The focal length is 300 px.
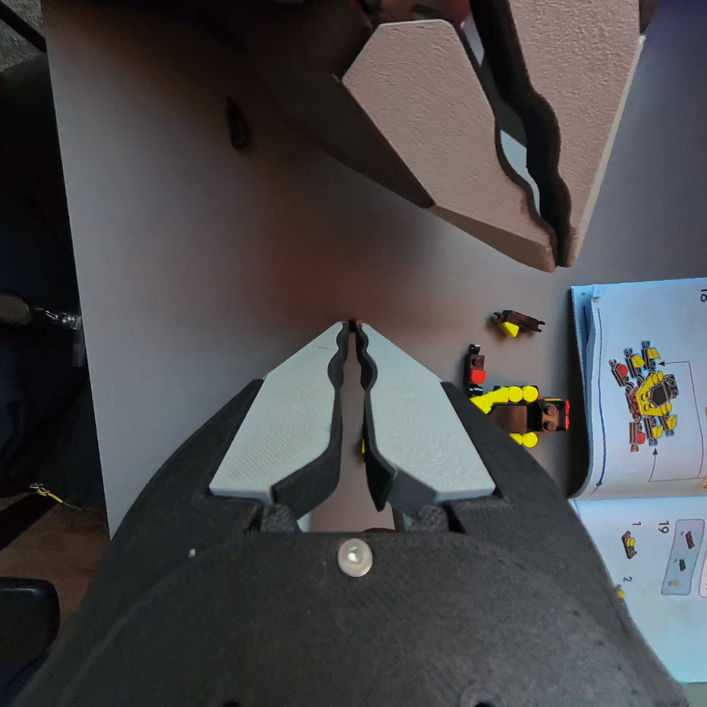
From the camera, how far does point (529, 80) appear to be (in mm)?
74

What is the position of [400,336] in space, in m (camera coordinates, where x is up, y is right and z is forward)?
(0.010, 0.027, 0.171)

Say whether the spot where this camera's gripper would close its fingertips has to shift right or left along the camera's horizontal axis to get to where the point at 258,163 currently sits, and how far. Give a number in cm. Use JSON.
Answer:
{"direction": "left", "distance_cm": 5.1}

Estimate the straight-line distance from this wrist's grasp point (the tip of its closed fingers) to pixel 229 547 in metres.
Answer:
0.114

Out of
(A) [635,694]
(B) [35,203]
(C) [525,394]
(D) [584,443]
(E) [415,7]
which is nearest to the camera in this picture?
(A) [635,694]

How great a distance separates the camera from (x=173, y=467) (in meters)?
0.068

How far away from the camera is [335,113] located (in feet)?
0.254

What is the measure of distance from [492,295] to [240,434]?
0.151 m

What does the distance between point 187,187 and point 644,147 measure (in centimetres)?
24.4

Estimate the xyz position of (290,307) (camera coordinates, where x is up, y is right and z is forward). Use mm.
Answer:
(26, -36, 169)

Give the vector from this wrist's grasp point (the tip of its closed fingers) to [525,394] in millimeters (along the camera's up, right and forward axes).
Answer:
(-36, 90, 2)

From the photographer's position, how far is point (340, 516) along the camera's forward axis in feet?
0.607

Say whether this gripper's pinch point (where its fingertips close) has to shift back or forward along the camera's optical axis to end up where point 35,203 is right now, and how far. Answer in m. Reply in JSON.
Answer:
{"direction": "forward", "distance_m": 0.142}

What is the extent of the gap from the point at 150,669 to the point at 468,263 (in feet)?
0.591

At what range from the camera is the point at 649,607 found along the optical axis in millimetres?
188

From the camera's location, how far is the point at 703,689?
198 mm

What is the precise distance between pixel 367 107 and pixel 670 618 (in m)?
0.325

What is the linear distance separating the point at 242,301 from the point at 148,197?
0.075 metres

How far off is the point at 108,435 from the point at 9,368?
0.524ft

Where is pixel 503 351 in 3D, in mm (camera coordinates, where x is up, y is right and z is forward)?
(1, 86, 171)

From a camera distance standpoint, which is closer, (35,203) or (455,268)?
(455,268)

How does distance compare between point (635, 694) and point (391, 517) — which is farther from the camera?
point (391, 517)

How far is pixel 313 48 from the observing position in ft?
0.228

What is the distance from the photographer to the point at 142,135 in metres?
0.158

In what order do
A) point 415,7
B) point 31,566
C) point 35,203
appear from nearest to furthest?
point 415,7, point 35,203, point 31,566

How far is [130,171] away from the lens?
0.527 feet
